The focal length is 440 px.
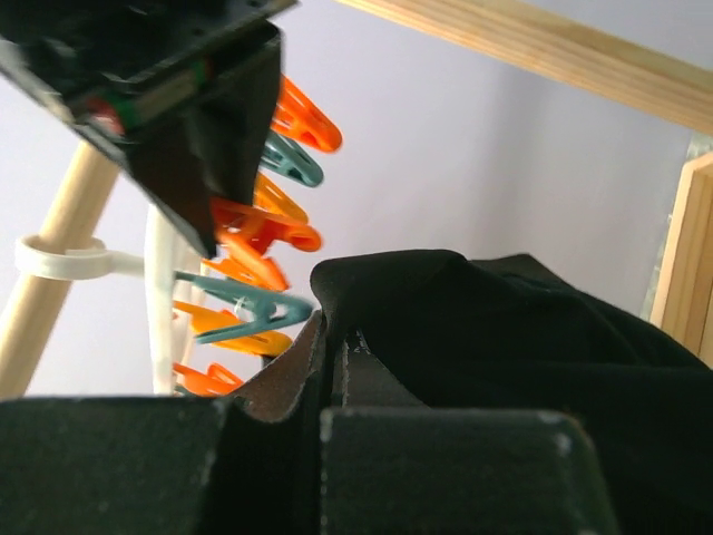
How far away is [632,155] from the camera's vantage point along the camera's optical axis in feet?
1.812

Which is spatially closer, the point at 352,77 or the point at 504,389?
the point at 504,389

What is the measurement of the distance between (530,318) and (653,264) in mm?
463

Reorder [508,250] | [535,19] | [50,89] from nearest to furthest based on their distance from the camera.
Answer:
[50,89] < [535,19] < [508,250]

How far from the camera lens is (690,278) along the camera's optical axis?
1.451ft

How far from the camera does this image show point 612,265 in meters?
0.544

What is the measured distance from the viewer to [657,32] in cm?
56.4

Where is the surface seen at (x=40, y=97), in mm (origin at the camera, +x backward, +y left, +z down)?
(-98, 71, -39)

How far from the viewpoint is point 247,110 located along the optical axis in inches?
5.46

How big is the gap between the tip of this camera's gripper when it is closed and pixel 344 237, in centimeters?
39.7

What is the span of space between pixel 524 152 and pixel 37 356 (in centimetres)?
54.1

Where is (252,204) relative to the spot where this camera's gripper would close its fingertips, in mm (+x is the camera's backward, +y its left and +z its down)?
(-26, 35, -44)

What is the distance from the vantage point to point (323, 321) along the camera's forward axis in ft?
0.433

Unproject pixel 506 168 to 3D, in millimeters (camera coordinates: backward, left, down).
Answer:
(-549, -191, -128)

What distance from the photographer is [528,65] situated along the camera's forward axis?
35.9 centimetres

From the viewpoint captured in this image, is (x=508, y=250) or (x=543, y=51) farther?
(x=508, y=250)

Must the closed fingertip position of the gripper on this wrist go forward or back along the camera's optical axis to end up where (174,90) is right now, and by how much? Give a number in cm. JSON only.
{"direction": "back", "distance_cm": 3.9}

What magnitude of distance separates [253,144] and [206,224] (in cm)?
3.3

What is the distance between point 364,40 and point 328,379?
0.555 meters

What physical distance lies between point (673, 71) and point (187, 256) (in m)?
0.371

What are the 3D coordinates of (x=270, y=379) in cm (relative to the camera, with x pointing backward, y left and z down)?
(-8.9, 1.7, 2.2)

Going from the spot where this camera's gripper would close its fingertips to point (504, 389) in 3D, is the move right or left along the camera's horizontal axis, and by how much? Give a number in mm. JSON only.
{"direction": "right", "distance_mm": 65}

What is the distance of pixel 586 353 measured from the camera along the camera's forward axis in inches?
7.58

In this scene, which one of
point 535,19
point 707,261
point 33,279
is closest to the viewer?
point 33,279

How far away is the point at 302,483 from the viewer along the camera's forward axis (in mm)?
60

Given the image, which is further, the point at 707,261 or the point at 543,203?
the point at 543,203

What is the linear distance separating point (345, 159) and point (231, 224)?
1.291ft
